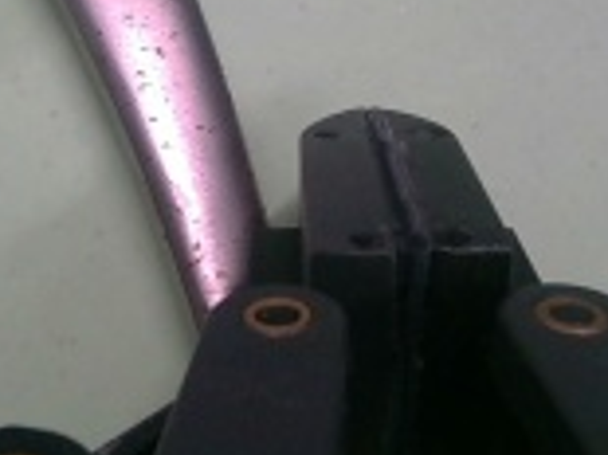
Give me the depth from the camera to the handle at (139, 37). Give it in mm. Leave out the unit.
107
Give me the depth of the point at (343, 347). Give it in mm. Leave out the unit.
68
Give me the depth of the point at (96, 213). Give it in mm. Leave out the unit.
102
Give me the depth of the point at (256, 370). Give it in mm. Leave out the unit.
66
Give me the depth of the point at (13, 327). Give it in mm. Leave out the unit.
96
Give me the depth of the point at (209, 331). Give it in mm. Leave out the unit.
70
